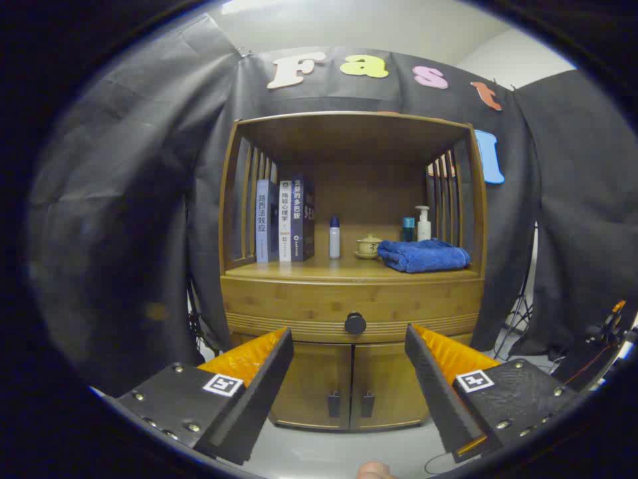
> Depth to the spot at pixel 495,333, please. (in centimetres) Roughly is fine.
74 centimetres
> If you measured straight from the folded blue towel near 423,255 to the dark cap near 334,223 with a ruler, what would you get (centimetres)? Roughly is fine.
31 centimetres
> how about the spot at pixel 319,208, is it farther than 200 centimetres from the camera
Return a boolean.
false
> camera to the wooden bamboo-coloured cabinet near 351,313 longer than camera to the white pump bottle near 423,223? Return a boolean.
false
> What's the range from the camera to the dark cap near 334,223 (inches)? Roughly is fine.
25 inches
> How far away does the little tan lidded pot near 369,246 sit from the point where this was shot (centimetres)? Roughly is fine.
60 centimetres
